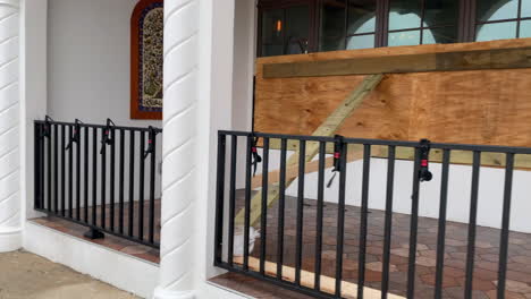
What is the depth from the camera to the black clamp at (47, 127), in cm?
363.2
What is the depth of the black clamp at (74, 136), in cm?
333.4
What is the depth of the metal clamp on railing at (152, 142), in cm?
275.6
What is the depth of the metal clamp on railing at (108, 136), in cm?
305.3
